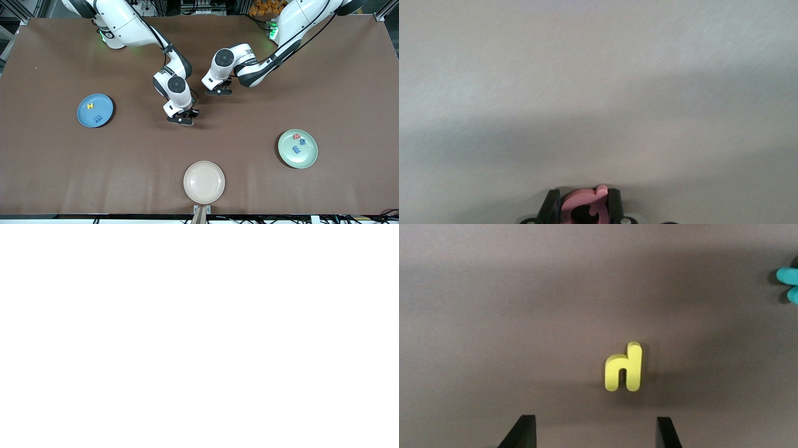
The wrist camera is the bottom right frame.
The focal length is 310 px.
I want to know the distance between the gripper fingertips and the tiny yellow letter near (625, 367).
~5.2 centimetres.
